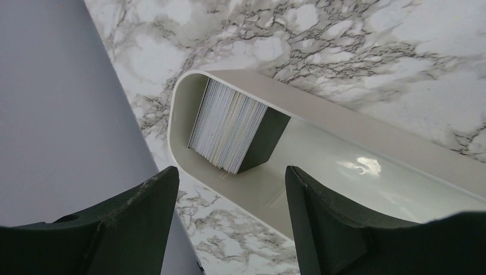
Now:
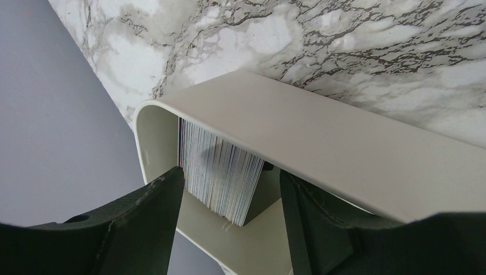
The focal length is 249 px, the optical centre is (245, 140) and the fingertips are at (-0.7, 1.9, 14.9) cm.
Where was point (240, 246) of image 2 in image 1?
[234, 186]
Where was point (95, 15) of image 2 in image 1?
[129, 18]
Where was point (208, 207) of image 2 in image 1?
[210, 162]
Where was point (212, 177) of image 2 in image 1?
[219, 137]
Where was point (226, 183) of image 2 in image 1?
[229, 140]
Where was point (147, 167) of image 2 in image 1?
[173, 123]
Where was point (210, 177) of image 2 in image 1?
[218, 137]
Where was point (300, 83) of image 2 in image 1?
[285, 81]
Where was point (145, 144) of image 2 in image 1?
[177, 106]
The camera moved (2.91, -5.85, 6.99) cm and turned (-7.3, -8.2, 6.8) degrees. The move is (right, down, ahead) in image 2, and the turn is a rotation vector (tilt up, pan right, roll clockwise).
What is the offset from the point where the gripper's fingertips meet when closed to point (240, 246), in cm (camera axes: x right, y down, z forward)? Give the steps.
Same point in image 1: (234, 186)
Lens distortion: small
Corrected for the turn = (234, 186) rotated by (7.3, 8.2, -6.8) degrees = (273, 153)
Shift in y = 153 − 246 = -93 px
Pixels from centre = 153 − 140 = 13 px
Depth = (focal length × move down − pixels from centre × move ahead) / shift = (249 × (-5.85) − 13 × 6.99) / (-93) = (-1456.65 − 90.87) / (-93) = -1547.52 / (-93) = 16.6 cm
Right of the camera = (x − centre x) × depth / focal length = (240 − 245) × 16.6 / 249 = -0.3 cm
Down from the camera = (y − centre y) × depth / focal length = (246 − 140) × 16.6 / 249 = 7.1 cm
From the fingertips = (right, down, depth) − fingertips = (-0.3, 7.1, 16.6) − (-0.7, 1.9, 14.9) = (0.4, 5.2, 1.7) cm
Is that point where the fingertips would close? no
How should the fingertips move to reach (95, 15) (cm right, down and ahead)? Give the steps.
Same point in image 1: (129, 18)
Lens distortion: small
Corrected for the turn = (129, 18) rotated by (7.3, 8.2, -6.8) degrees = (148, -2)
Shift in x = 148 − 95 = 53 px
Pixels from centre = 148 − 245 = -97 px
Depth = (focal length × move right − pixels from centre × move ahead) / shift = (249 × 2.91 − (-97) × 6.99) / 53 = (724.59 − (-678.03)) / 53 = 1402.62 / 53 = 26.5 cm
Right of the camera ≈ -16.2 cm
Down from the camera ≈ -13.6 cm
From the fingertips = (right, down, depth) − fingertips = (-16.2, -13.6, 26.5) − (-0.7, 1.9, 14.9) = (-15.5, -15.5, 11.6) cm
Is that point where the fingertips would close? no
